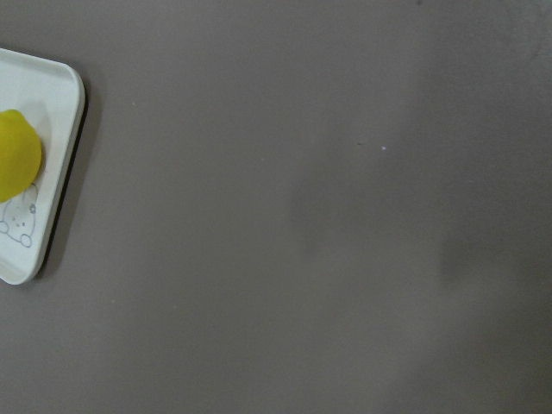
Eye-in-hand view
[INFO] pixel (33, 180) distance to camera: 15.3 inches
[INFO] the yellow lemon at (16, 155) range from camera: 14.3 inches
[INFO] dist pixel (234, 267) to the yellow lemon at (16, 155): 9.1 inches
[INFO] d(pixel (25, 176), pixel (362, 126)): 12.5 inches
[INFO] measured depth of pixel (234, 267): 11.9 inches
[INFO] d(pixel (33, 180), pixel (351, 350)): 13.2 inches
